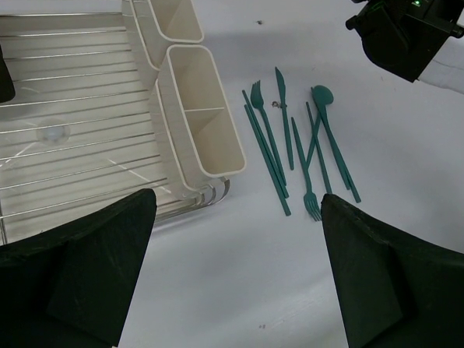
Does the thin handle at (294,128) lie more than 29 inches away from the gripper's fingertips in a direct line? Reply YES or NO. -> NO
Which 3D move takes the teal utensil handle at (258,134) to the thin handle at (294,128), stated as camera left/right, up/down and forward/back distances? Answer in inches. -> right: 2.4 inches, up: 0.5 inches, forward: 1.1 inches
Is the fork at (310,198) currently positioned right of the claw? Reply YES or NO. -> YES
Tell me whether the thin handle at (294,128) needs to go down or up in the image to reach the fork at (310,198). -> down
